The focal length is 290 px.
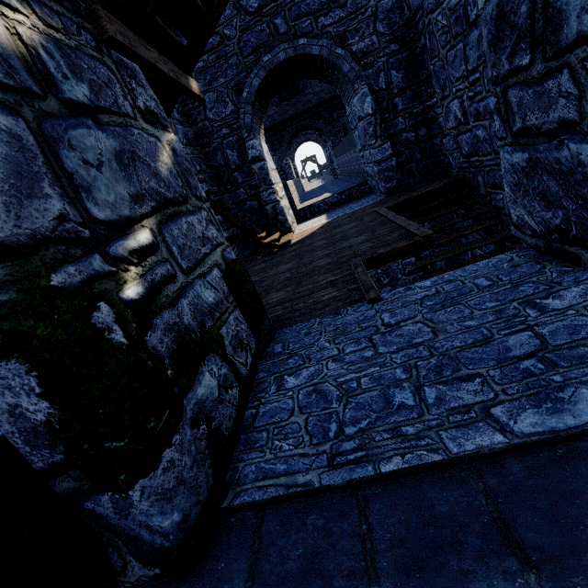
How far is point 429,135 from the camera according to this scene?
773 cm

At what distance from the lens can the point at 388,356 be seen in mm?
2238

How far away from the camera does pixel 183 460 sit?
1495 mm

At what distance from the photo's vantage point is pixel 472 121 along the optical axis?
587 cm

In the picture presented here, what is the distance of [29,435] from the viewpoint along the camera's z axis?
120 cm

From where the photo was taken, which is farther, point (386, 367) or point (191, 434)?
point (386, 367)

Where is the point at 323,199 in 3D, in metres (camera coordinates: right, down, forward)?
(1.07, -3.37, 10.52)

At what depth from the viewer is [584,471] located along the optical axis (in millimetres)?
1178

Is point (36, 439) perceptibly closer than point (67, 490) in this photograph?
Yes

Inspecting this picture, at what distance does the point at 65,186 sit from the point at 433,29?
7.92 meters

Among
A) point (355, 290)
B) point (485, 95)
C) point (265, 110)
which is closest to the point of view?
point (355, 290)

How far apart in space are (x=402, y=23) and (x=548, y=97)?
703 cm

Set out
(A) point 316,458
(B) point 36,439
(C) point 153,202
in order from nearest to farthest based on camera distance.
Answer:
(B) point 36,439
(A) point 316,458
(C) point 153,202

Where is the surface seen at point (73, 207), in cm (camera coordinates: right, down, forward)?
(-103, -41, 138)

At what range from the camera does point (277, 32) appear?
7180 mm

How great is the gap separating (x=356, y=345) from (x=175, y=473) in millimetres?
1622

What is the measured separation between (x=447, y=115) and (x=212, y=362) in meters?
7.69

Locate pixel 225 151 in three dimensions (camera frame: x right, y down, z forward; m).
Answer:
(-1.92, -4.01, 8.25)

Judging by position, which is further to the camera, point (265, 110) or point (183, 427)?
point (265, 110)

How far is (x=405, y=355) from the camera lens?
218 centimetres

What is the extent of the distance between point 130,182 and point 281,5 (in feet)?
26.3

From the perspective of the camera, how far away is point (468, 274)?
2896 mm

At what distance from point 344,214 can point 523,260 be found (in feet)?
20.5
